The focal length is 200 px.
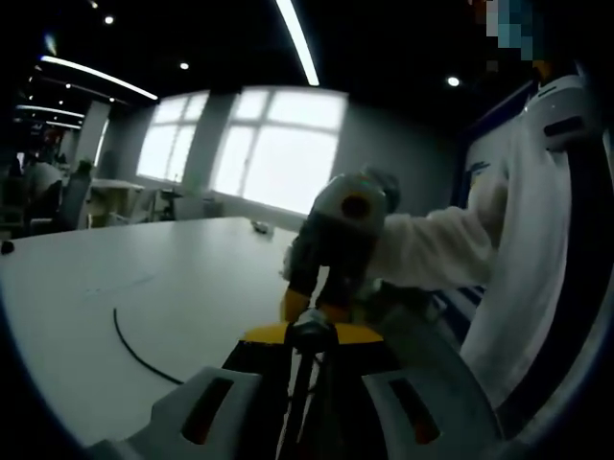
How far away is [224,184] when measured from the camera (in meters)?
2.703

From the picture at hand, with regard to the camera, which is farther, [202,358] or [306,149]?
[306,149]

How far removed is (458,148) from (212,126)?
353.9 centimetres

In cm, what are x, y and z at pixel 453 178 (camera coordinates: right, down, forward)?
(185.3, -68.5, 209.2)

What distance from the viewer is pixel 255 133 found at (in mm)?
2531

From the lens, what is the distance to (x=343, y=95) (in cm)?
225.7

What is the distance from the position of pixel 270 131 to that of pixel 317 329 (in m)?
2.833

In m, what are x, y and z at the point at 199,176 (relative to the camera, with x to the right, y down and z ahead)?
(-1.678, -0.831, 2.678)

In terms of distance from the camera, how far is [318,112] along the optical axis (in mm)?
2353

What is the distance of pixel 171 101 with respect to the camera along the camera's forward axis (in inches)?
104.29

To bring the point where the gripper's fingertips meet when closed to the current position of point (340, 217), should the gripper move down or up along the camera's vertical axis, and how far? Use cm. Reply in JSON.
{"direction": "up", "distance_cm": 7.3}

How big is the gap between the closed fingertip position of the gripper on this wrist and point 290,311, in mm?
45

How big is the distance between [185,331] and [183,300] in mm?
137

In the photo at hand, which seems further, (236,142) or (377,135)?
(236,142)

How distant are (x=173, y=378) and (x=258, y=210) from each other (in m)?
2.511

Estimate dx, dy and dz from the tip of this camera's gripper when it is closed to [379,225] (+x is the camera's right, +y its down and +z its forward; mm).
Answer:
(68, -65, 86)

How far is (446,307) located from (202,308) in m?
2.055

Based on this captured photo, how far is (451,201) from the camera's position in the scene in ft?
6.811

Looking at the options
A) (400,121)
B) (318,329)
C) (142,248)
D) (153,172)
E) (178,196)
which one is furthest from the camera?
(153,172)

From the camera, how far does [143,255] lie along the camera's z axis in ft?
2.006

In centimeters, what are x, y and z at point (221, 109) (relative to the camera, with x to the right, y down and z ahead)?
(-136.5, -187.6, 250.4)

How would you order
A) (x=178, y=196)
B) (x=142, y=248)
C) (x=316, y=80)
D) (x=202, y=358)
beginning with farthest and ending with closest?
1. (x=178, y=196)
2. (x=316, y=80)
3. (x=142, y=248)
4. (x=202, y=358)

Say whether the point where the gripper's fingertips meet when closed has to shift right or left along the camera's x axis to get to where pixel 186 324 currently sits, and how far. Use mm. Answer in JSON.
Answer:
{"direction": "left", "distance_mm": 301}

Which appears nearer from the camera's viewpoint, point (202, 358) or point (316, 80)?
point (202, 358)

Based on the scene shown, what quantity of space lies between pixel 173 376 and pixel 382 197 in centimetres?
43.2

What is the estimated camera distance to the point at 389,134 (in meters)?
2.197

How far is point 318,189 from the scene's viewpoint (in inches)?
97.78
